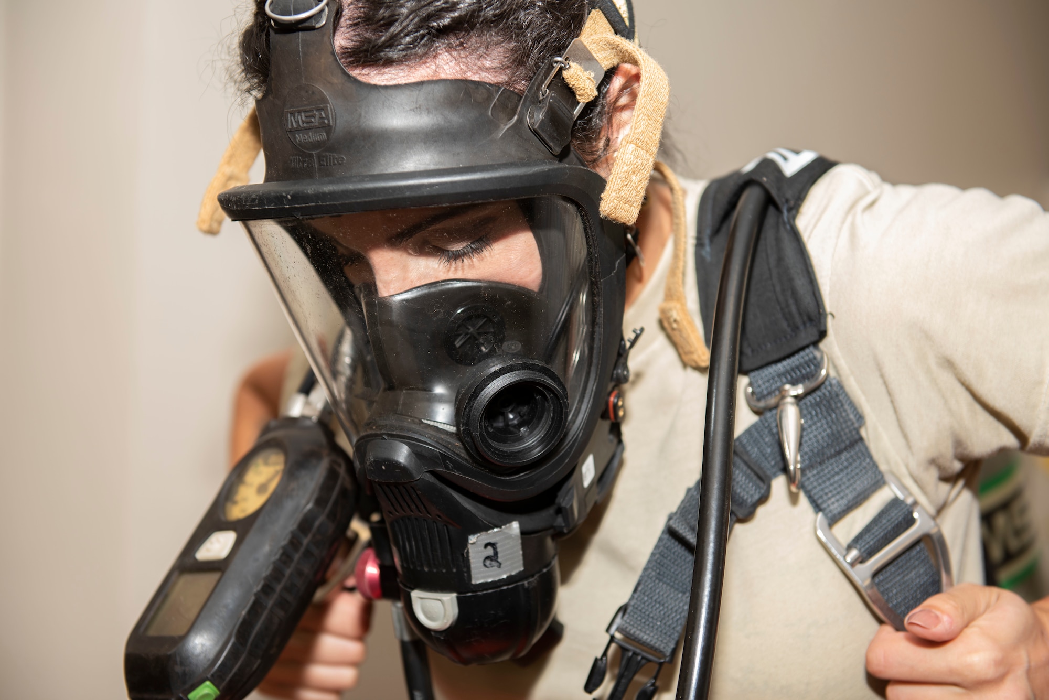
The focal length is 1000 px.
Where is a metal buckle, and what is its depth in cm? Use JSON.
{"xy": [887, 553], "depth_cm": 50.7}
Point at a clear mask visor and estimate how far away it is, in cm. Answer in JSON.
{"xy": [442, 319], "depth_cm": 45.7}
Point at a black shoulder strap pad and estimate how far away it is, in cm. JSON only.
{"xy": [773, 262], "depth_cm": 52.4}
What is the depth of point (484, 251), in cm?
45.4
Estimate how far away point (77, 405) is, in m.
0.72
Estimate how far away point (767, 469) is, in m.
0.51
